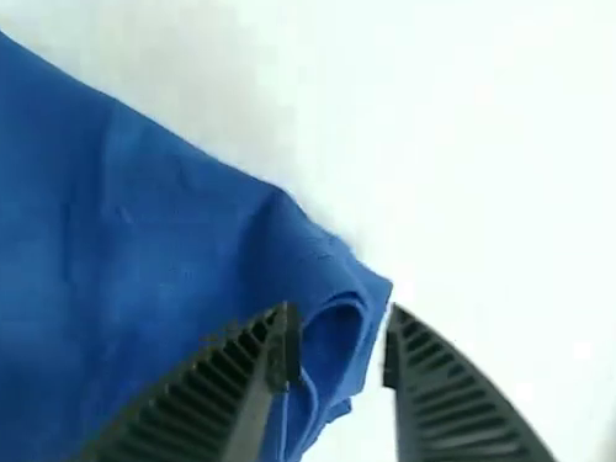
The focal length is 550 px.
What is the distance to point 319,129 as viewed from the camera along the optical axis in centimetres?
19.6

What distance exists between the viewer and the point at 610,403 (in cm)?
19.3

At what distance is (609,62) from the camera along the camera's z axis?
0.655ft

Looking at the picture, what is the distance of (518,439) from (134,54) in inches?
6.76

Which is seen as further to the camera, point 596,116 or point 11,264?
point 596,116

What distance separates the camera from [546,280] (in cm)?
19.5

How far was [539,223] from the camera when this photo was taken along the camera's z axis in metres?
0.20

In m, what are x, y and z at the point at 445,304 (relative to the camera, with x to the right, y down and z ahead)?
(0.048, 0.026, 0.193)

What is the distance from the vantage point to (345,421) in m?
0.19

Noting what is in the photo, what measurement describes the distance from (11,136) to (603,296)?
20.6cm

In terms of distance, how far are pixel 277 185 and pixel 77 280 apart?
70 mm

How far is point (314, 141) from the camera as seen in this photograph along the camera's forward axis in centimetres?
19.6

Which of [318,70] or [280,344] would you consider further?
[318,70]

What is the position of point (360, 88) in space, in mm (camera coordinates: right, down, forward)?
(19, -51, 197)

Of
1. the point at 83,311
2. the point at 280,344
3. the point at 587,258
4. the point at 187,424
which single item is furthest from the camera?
the point at 587,258

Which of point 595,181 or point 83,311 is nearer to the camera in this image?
point 83,311

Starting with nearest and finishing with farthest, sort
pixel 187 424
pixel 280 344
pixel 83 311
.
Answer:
pixel 187 424 < pixel 280 344 < pixel 83 311

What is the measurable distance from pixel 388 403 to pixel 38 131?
5.77 inches

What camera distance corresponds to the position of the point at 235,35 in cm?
19.7

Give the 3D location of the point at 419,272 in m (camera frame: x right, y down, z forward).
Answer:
(0.039, 0.015, 0.194)

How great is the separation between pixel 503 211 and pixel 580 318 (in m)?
0.05

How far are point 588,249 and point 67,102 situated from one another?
0.18 metres

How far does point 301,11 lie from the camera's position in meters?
0.20
